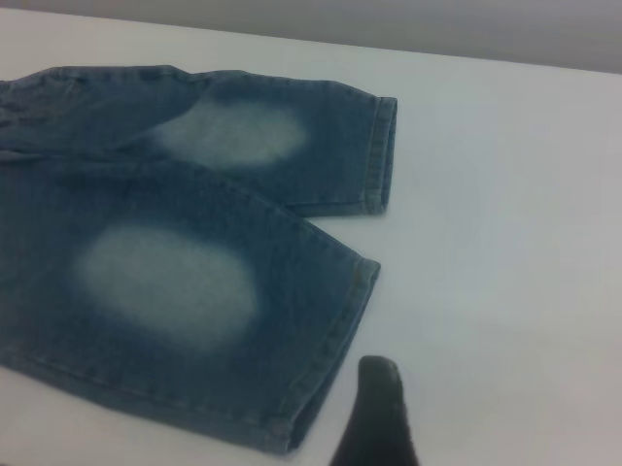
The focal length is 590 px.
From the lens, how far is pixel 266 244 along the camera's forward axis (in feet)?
1.783

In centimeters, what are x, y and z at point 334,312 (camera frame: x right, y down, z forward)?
(2.4, 6.2, 49.3)

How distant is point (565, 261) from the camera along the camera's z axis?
1.724 ft

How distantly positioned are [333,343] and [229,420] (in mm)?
100

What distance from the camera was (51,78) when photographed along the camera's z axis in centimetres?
72.7

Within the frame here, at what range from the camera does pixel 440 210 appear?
0.571m

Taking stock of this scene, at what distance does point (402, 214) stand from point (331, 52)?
11.58 inches

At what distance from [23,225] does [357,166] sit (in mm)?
333

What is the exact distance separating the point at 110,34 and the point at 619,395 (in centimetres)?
72.7

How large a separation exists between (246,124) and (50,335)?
0.304m

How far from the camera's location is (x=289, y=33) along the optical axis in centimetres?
84.0

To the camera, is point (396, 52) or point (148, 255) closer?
point (148, 255)

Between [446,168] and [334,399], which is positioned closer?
[334,399]

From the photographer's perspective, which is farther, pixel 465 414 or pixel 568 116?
pixel 568 116

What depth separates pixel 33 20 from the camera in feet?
2.725

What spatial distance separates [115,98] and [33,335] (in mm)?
328

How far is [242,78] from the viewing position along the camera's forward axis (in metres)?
0.705

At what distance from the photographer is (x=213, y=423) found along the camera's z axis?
43.9 cm

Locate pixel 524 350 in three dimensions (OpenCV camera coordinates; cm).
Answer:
(17.2, 8.9, 46.9)

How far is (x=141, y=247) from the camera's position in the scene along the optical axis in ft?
1.809

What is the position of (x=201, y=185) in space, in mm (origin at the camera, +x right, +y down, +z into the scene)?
(-104, -52, 591)
